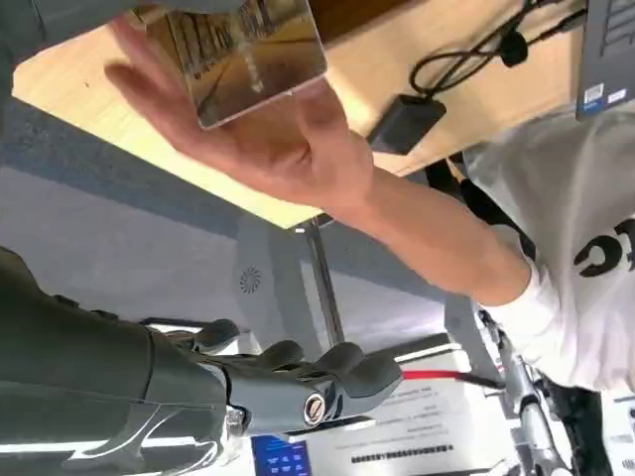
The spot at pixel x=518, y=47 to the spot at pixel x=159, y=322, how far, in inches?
139 in.
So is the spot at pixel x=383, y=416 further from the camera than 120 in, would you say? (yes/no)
Yes.
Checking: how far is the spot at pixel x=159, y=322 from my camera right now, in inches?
136 in.
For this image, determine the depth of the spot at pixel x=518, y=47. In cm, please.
35 cm.
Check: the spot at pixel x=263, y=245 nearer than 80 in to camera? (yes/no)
Yes.
